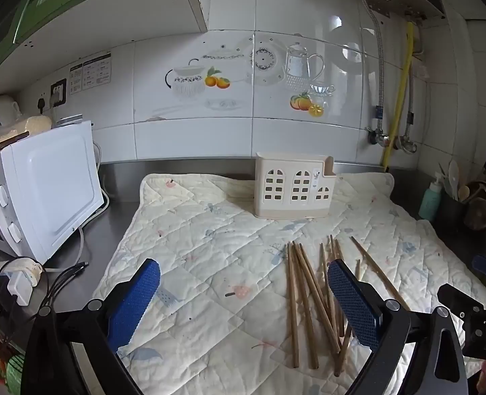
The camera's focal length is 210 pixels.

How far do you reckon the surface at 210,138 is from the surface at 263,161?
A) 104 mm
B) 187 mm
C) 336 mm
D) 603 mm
B
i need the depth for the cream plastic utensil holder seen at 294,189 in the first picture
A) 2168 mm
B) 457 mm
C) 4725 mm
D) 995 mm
B
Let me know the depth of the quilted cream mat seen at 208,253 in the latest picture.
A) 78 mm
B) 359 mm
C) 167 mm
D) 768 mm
B
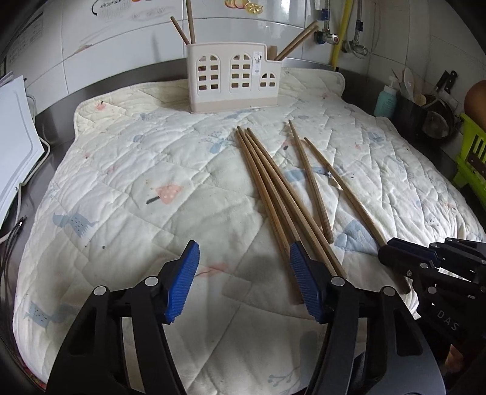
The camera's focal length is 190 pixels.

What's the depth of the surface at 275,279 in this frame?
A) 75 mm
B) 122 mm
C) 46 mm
B
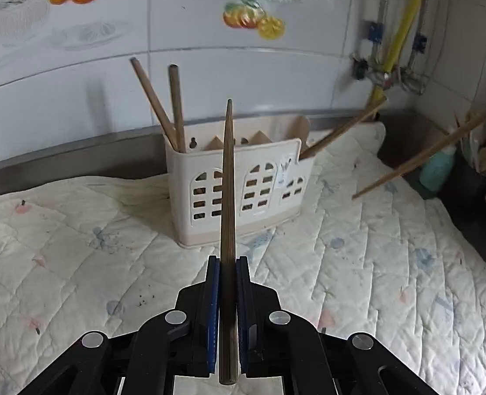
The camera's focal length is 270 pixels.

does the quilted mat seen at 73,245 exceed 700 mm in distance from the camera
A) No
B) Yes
A
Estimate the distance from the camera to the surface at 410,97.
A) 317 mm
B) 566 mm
B
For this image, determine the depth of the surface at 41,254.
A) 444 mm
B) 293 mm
B
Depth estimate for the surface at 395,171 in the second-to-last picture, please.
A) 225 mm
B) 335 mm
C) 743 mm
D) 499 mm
A
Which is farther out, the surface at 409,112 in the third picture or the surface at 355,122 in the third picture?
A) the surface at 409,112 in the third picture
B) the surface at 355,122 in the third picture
A
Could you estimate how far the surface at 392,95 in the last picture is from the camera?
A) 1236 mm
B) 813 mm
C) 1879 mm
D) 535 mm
D
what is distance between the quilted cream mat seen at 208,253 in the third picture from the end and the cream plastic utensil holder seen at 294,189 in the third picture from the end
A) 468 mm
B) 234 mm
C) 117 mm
B
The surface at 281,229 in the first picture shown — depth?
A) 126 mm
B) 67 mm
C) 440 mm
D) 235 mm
C
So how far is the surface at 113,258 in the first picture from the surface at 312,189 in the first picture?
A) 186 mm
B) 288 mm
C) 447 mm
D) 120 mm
C
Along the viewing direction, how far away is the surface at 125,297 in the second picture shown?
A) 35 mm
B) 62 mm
B
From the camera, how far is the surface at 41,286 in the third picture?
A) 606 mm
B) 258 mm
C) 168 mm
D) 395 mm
B
